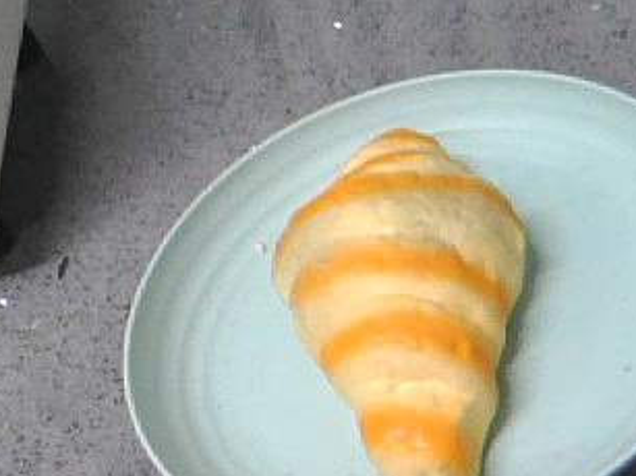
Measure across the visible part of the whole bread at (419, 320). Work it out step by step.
Physical size ≈ 7.4 cm
Edge pixels: (326, 374), (528, 259)
Apparent size = √((528 - 326)² + (374 - 259)²) = 232 px
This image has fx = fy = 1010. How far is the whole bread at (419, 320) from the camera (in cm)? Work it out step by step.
Distance = focal length × physical size / apparent size = 1010 × 7.4 / 232 = 32.2 cm
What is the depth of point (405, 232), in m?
0.31
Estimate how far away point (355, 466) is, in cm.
31.4
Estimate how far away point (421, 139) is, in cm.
35.6
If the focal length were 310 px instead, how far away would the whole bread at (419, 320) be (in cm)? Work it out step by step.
Distance = focal length × physical size / apparent size = 310 × 7.4 / 232 = 9.9 cm
